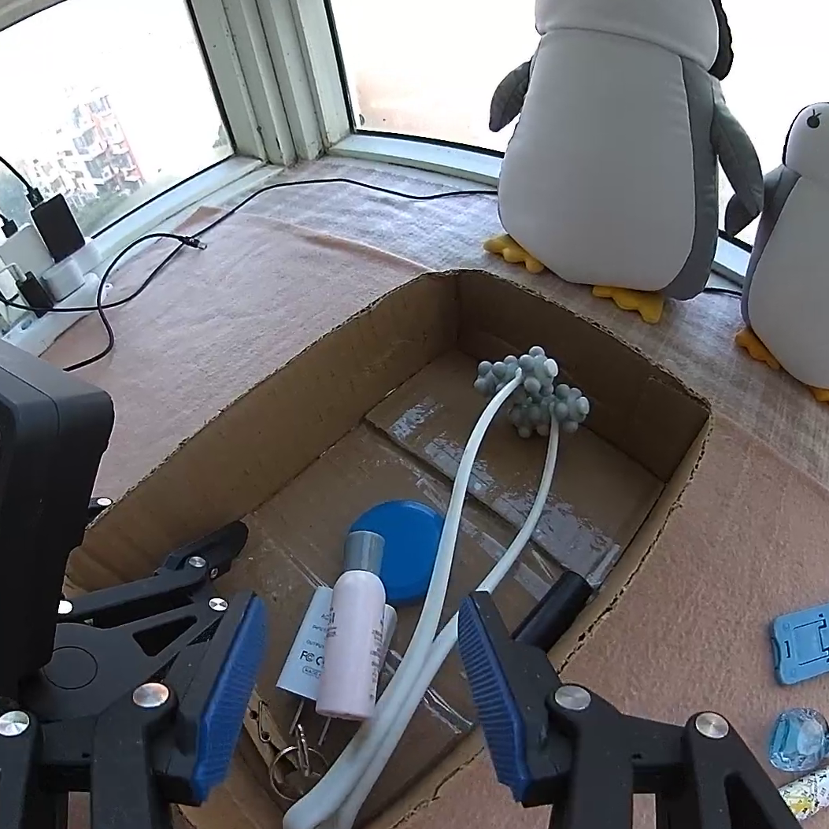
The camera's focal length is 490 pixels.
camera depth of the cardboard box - 27.3 centimetres
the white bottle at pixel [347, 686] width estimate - 1.9 centimetres
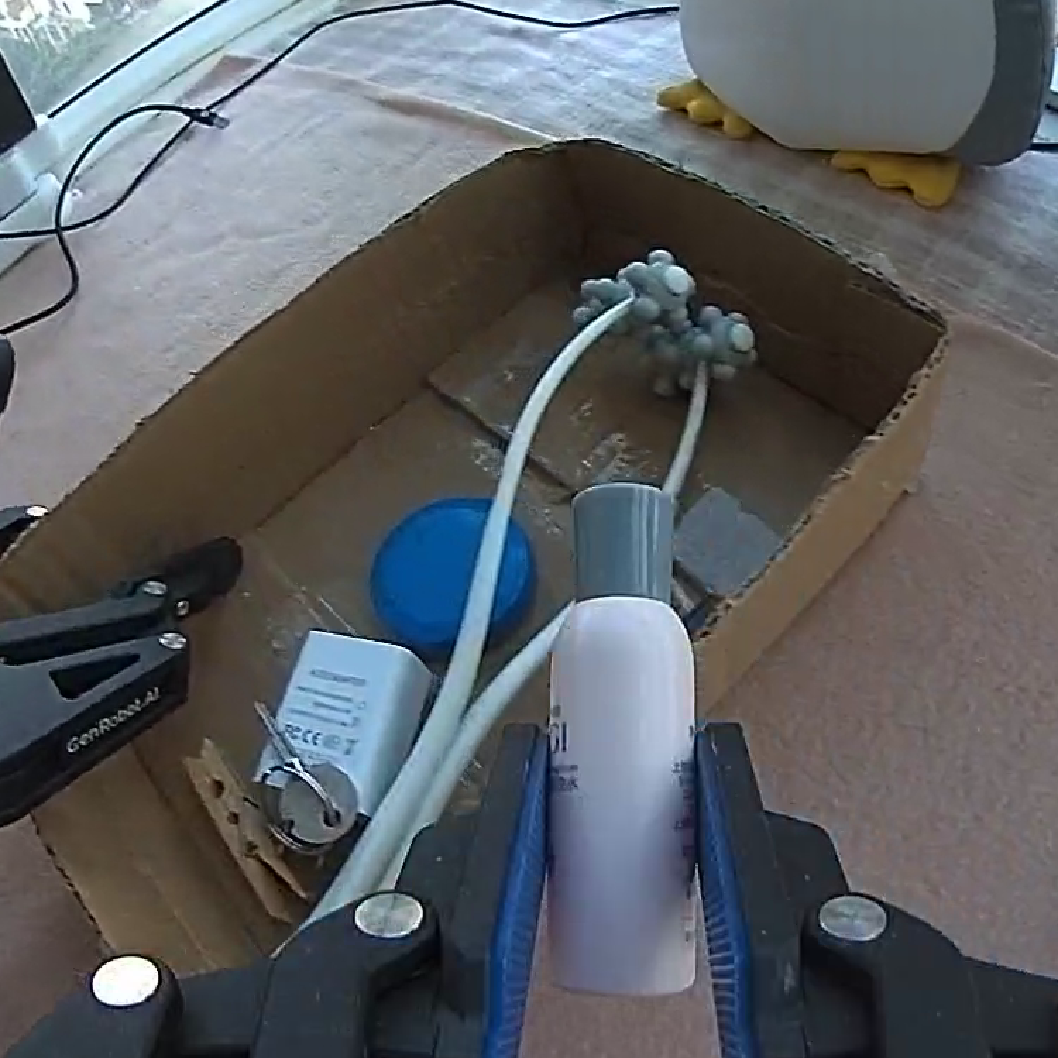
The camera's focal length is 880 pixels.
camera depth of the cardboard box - 30.2 centimetres
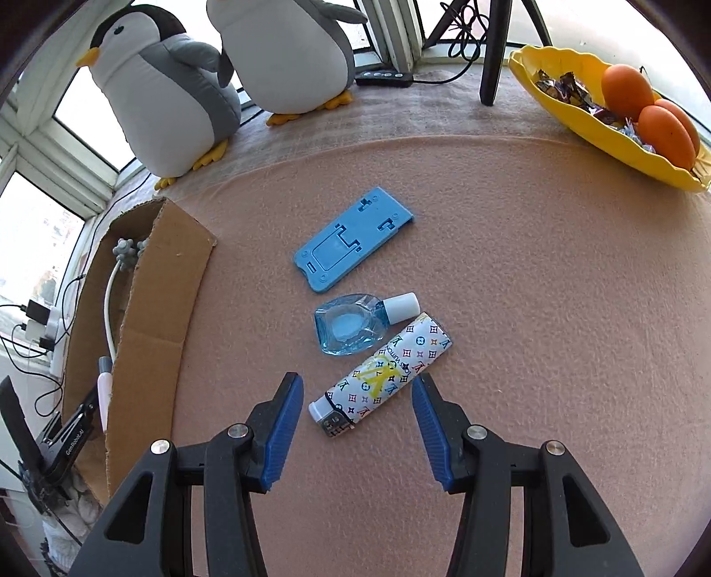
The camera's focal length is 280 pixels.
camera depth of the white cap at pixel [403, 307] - 14.1 centimetres
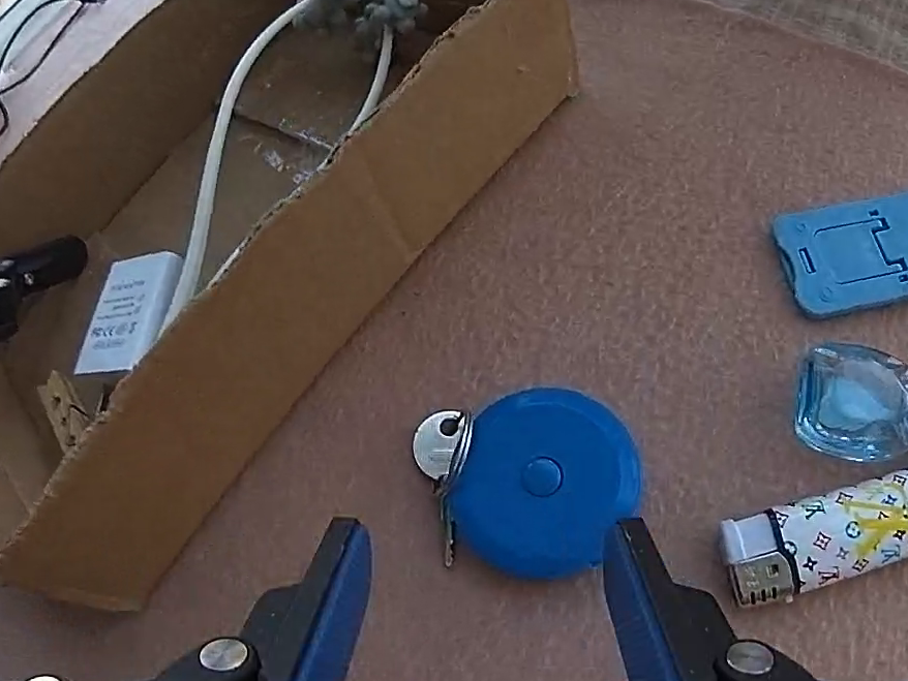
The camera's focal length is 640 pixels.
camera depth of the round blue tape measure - 16.0 centimetres
